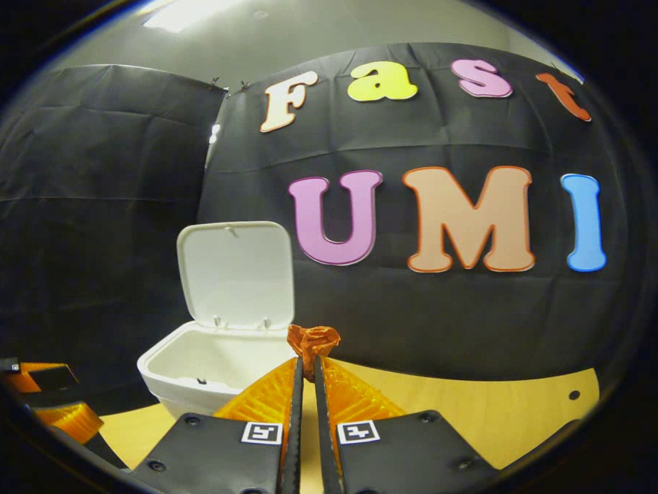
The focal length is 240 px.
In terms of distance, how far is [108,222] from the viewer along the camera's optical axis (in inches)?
25.87

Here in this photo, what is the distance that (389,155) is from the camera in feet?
2.334

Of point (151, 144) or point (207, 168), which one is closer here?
point (151, 144)

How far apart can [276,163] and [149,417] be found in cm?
105.5

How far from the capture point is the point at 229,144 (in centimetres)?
109.4

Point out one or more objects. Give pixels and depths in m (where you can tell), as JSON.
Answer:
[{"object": "black booth wall", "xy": [465, 315], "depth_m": 0.599}, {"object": "crumpled paper", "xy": [313, 340]}]

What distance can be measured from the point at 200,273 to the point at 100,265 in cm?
76.6

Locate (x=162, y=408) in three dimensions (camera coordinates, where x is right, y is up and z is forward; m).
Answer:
(-0.377, -0.416, 0.323)

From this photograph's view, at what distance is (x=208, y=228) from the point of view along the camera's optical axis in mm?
330

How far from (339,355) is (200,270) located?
0.635 meters

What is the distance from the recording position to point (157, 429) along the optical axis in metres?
0.244

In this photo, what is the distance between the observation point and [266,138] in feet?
3.173

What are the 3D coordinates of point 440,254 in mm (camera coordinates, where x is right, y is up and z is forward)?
(322, -15, 642)

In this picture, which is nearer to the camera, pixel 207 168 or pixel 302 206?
pixel 302 206

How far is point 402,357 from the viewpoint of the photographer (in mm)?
677

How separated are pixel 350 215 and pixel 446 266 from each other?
1.127 feet

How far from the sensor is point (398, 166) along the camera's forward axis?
2.288 ft

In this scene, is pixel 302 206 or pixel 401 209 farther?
pixel 302 206
